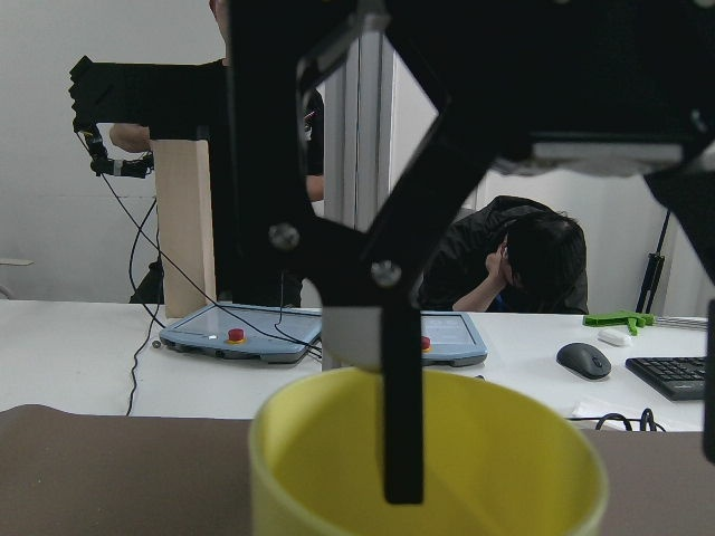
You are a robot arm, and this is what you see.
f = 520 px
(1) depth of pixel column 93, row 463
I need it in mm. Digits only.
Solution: 492
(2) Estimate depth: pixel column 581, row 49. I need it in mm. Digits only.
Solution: 120
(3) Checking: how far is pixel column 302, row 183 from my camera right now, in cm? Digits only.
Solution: 12.9
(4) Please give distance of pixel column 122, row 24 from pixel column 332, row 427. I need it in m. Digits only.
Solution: 2.555
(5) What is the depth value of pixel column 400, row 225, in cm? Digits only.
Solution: 12.8
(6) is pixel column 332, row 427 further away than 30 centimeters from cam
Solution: no
